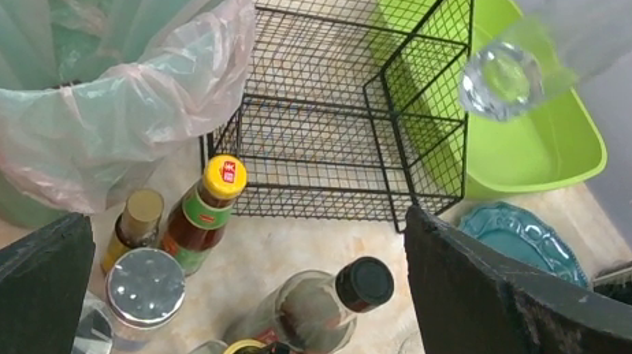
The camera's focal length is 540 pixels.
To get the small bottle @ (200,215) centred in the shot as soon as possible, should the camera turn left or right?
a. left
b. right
a. left
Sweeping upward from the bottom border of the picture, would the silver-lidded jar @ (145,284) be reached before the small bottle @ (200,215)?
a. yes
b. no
a. yes
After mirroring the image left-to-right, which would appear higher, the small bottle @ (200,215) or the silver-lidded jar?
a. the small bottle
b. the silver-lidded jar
a. the small bottle
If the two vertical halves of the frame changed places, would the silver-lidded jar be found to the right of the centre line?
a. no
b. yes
b. yes
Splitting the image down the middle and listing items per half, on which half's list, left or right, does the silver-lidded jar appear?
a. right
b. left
b. left
